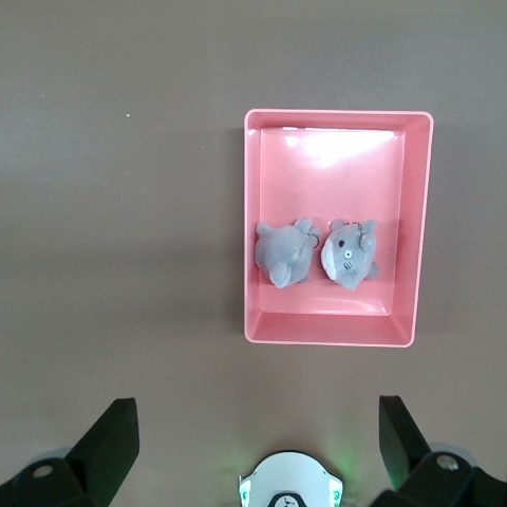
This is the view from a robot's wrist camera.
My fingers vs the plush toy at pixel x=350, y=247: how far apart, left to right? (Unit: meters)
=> 0.106 meters right
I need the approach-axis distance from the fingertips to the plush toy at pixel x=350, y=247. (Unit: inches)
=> 16.4 inches
